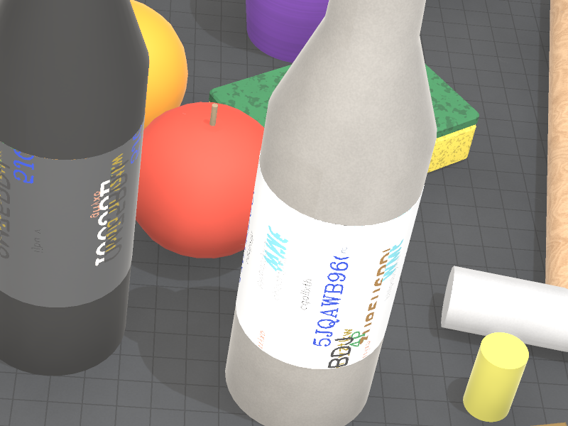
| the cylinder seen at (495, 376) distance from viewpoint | 23.3 inches |
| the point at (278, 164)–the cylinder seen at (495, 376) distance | 5.6 inches |
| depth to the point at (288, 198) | 20.3 inches |
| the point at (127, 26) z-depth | 20.0 inches |
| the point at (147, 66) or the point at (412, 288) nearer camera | The point at (147, 66) |
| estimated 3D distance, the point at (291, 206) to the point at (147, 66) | 2.8 inches |
